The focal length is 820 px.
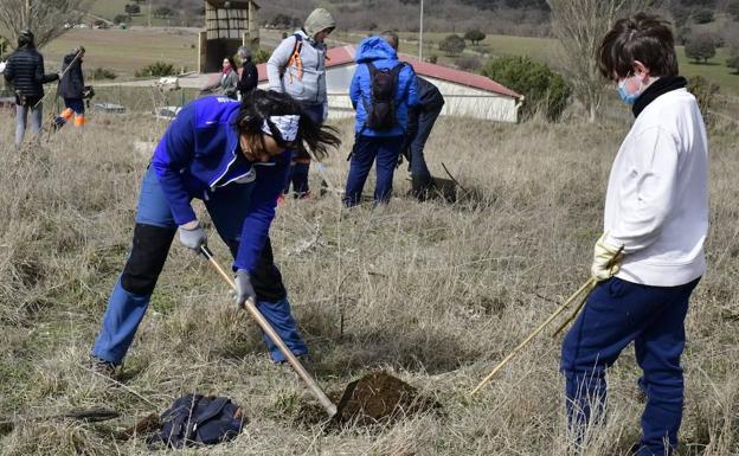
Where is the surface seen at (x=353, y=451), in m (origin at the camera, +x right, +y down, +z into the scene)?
(-0.06, 0.81, 2.98)

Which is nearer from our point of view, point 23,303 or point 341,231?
point 23,303

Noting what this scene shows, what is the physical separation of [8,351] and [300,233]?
8.51 ft

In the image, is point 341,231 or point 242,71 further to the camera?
point 242,71

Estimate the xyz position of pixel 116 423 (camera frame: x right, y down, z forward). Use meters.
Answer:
(-1.01, 0.78, 3.29)

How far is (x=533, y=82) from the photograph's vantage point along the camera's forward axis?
21750 millimetres

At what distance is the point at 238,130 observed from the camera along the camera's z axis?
10.7ft

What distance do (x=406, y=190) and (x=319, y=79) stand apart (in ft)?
5.07

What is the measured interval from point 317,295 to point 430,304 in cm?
62

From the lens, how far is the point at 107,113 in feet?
53.6

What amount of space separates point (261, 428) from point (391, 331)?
1184mm

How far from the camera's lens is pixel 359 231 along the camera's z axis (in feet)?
20.5

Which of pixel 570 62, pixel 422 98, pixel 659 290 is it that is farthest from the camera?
pixel 570 62

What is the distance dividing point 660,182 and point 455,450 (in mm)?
1323

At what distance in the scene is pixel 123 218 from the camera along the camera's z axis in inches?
243

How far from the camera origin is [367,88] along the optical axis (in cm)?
682

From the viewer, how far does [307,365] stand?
3906 millimetres

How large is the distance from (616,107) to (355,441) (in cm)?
2090

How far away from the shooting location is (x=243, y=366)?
149 inches

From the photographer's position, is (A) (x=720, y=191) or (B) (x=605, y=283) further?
(A) (x=720, y=191)

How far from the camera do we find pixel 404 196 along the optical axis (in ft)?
25.1

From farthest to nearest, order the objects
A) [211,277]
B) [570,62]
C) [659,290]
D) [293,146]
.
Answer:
1. [570,62]
2. [211,277]
3. [293,146]
4. [659,290]

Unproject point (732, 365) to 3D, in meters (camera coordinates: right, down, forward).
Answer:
(1.75, 0.66, 3.99)
